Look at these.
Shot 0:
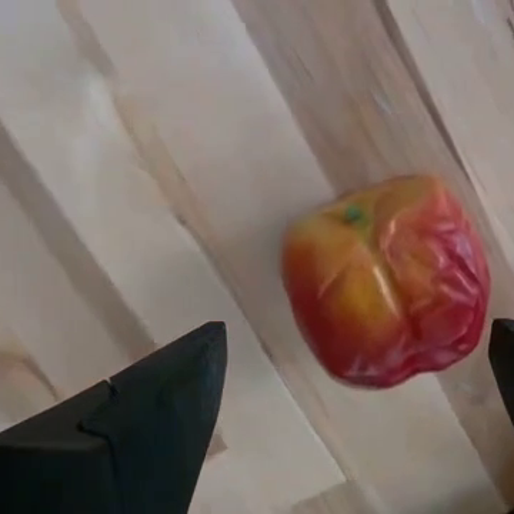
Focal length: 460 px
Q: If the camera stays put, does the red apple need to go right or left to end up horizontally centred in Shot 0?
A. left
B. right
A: A.
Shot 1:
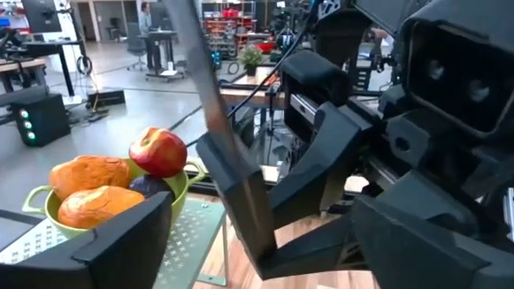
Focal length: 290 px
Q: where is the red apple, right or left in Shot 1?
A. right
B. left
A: B.
